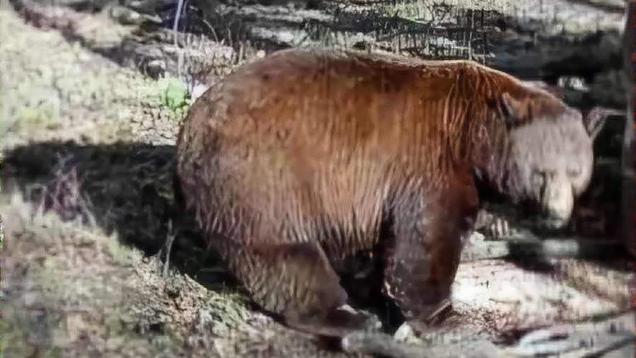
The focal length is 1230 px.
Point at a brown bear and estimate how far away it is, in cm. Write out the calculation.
Location: (367, 173)
Opposite edges: (183, 195), (590, 141)
Span in the image = √((590 - 183)² + (195 - 141)²) = 411 px
Actual span ≈ 140.0 cm
Depth = focal length × actual span / span in the image = 1230 × 140.0 / 411 = 419.0 cm
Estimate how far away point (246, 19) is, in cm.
437.8
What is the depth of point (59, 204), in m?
4.38
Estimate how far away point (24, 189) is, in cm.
440.1
